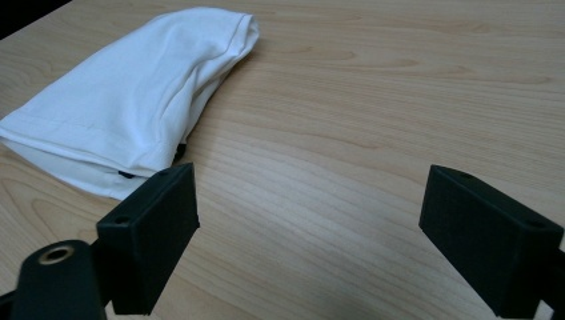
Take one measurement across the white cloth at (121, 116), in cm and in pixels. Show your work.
Physical size ~ 20.9 cm
Endpoints: (46, 170), (254, 23)
Size in the image = sqrt((254 - 46)**2 + (170 - 23)**2) = 255 px
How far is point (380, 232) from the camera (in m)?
0.148
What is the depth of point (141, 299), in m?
0.067
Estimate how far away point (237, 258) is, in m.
0.153
